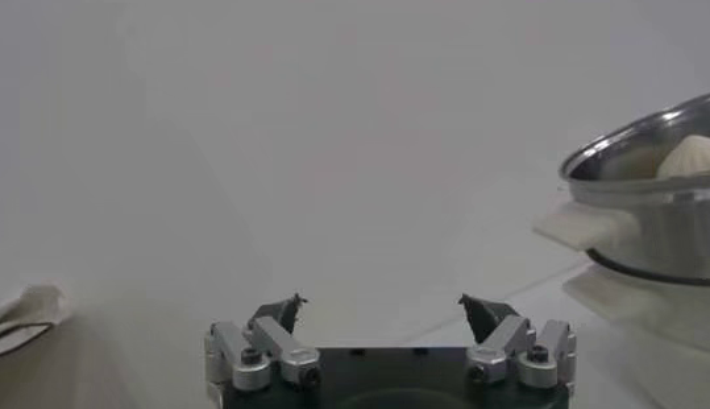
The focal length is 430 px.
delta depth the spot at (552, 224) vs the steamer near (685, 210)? 8.7 centimetres
